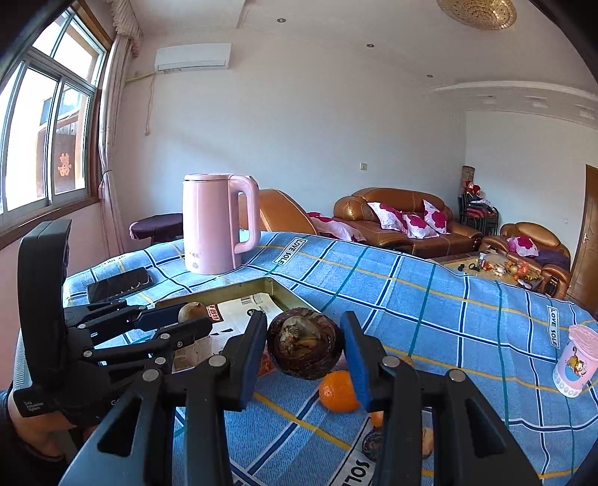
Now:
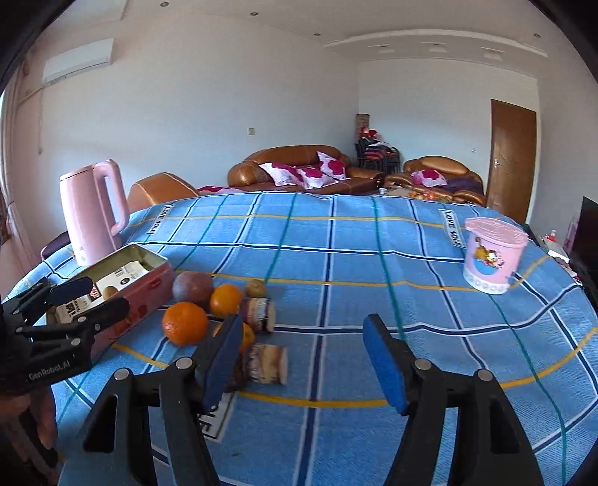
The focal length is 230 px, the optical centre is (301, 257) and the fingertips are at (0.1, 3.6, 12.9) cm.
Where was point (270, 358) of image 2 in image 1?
[428, 440]
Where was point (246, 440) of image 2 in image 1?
out of view
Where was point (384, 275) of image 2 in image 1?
[500, 368]
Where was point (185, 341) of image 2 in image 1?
[339, 409]
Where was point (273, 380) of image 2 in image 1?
[427, 456]
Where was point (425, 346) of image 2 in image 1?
[520, 438]
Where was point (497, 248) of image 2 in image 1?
[585, 360]
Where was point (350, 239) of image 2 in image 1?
[477, 326]
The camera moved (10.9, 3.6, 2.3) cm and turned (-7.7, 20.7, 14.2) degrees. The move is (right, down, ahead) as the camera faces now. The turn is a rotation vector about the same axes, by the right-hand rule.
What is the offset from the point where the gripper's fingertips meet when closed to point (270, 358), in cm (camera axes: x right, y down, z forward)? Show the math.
Match in image 1: (428, 440)
Lens distortion: too large to triangulate
Estimated depth ≈ 15.6 cm
Right of the camera ≈ -2.3 cm
Down from the camera ≈ 7.4 cm
Offset = (right, down, depth) − fingertips = (-2.3, 7.4, 15.6) − (0.1, 3.6, 12.9) = (-2.4, 3.8, 2.7) cm
Is that point where the fingertips would close? no
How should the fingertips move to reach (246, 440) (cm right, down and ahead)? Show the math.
Match in image 1: out of view, so can't triangulate
Estimated depth ≈ 11.9 cm
Right of the camera ≈ -3.8 cm
Down from the camera ≈ 12.7 cm
Offset = (right, down, depth) − fingertips = (-3.8, 12.7, 11.9) − (0.1, 3.6, 12.9) = (-3.9, 9.1, -1.0) cm
Is that point where the fingertips would close? no
